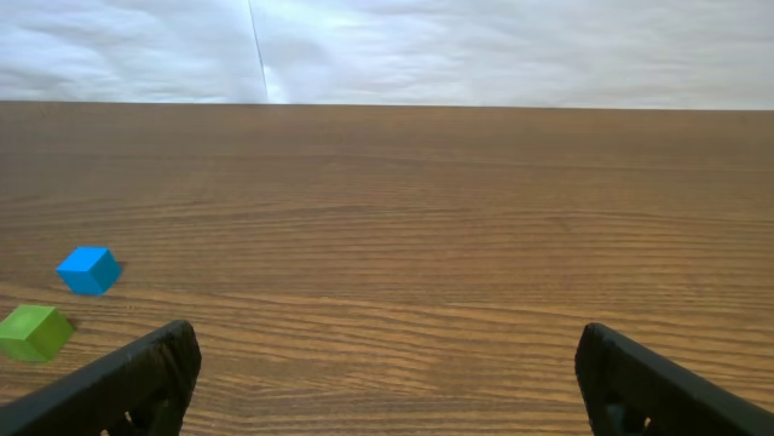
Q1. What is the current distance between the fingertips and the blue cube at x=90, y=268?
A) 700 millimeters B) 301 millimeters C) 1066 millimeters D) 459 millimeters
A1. B

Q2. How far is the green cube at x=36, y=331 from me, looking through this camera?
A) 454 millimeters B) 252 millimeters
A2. B

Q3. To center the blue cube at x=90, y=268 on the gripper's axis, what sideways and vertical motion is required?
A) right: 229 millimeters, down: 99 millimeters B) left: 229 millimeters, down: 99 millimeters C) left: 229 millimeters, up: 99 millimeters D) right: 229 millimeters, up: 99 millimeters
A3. B

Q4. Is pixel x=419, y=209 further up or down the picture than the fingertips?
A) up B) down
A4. A

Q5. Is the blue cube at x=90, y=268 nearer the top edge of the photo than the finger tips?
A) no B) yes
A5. B

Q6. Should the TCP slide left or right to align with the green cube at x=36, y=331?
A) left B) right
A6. A

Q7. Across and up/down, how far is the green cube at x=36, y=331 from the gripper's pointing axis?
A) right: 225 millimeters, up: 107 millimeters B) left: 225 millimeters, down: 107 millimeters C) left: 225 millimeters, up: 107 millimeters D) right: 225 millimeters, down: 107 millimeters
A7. B

